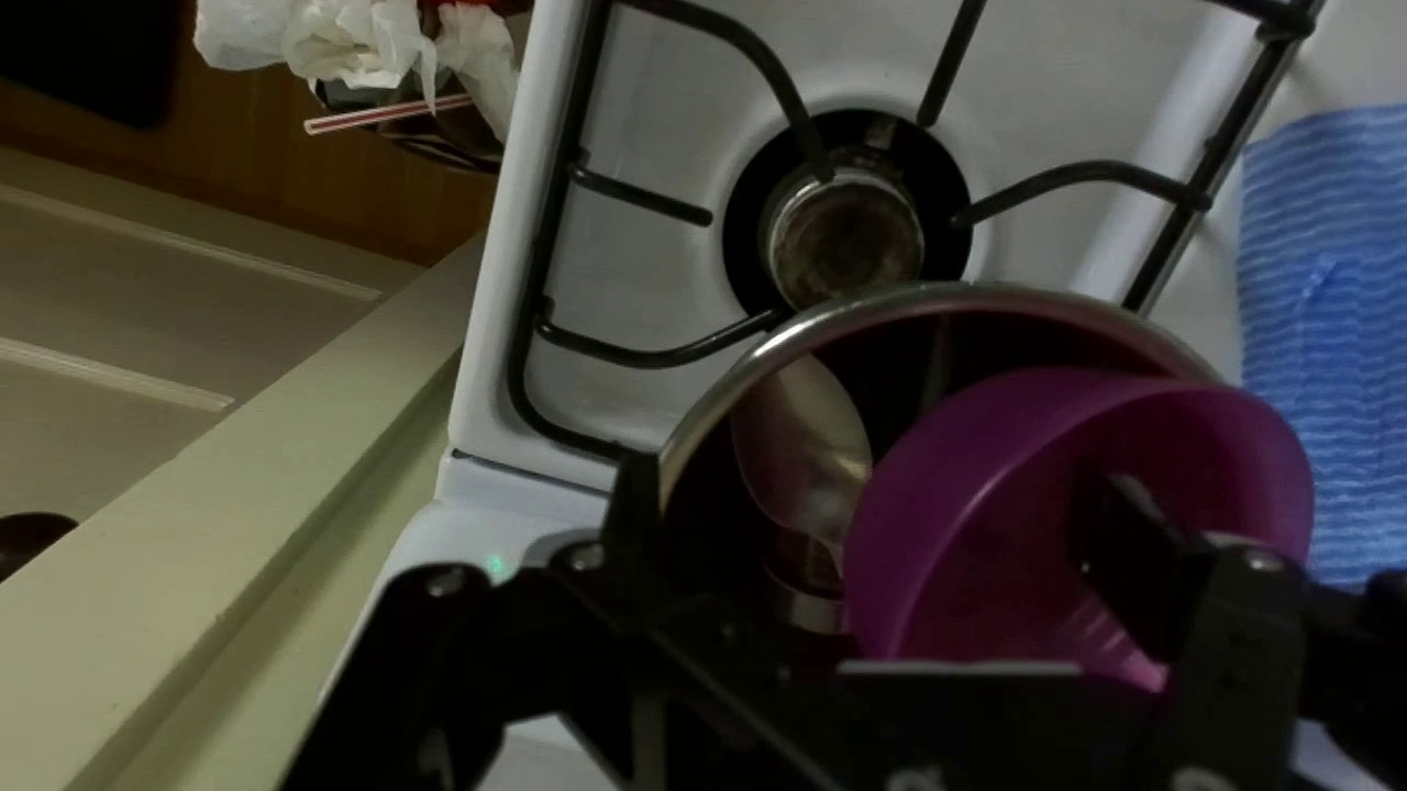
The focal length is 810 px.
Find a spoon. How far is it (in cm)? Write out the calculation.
Position in the image: (798, 430)
Edge pixels: (757, 503), (865, 434)
Span in pixels = sqrt((865 - 757)^2 + (503 - 434)^2) = 128 px
True span ≈ 3.9 cm
Depth = focal length * true span / span in pixels = 810 * 3.9 / 128 = 24.7 cm
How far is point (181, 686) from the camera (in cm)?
33.9
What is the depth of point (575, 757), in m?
0.271
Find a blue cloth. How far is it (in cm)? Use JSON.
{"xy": [1321, 270], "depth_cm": 29.8}
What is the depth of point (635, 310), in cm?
33.2
